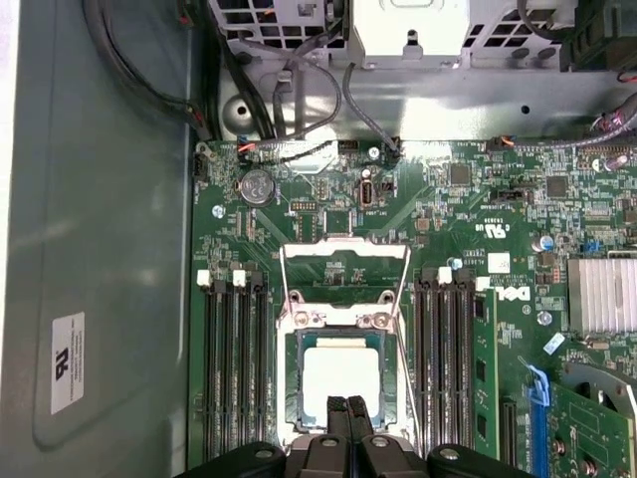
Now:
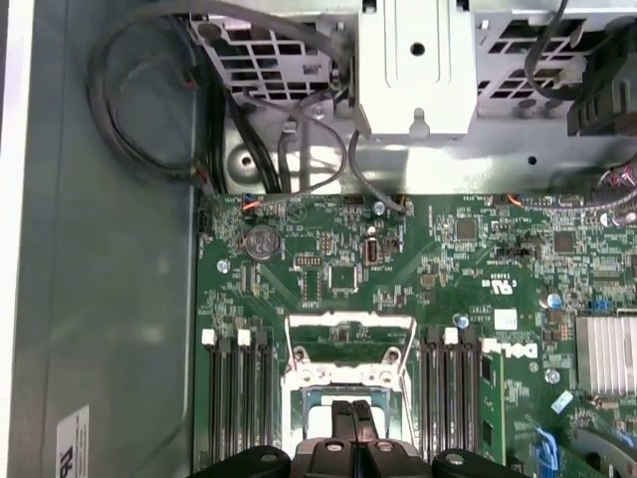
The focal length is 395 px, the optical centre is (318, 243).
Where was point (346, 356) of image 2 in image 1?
[341, 299]
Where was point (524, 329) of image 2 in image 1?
[516, 272]
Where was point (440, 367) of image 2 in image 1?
[434, 308]
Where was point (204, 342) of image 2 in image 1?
[199, 282]
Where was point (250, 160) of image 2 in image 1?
[245, 110]
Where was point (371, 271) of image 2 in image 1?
[366, 215]
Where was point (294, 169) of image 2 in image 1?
[289, 119]
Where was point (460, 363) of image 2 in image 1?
[454, 305]
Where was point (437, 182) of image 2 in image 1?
[431, 131]
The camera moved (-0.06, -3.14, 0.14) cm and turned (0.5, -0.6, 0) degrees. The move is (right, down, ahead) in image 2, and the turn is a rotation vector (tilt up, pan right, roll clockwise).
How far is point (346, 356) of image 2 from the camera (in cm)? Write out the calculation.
Same point in image 1: (341, 299)
Lens distortion: small
Corrected for the turn = (341, 299) rotated by (-0.5, 0.6, 0) degrees = (345, 303)
Parallax in y = 303 - 356 = -53 px
Pixels from centre = 303 - 243 = 60 px
Depth = (focal length * move down - pixels from centre * move ahead) / parallax = (395 * (-3.14) - 60 * 0.14) / (-53) = (-1240.3 - 8.4) / (-53) = -1248.7 / (-53) = 23.6 cm
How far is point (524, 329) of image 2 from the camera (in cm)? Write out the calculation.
Same point in image 1: (516, 272)
Lens distortion: small
Corrected for the turn = (516, 272) rotated by (-0.5, 0.6, 0) degrees = (521, 276)
Parallax in y = 276 - 329 = -53 px
Pixels from centre = 276 - 243 = 33 px
Depth = (focal length * move down - pixels from centre * move ahead) / parallax = (395 * (-3.14) - 33 * 0.14) / (-53) = (-1240.3 - 4.62) / (-53) = -1244.92 / (-53) = 23.5 cm
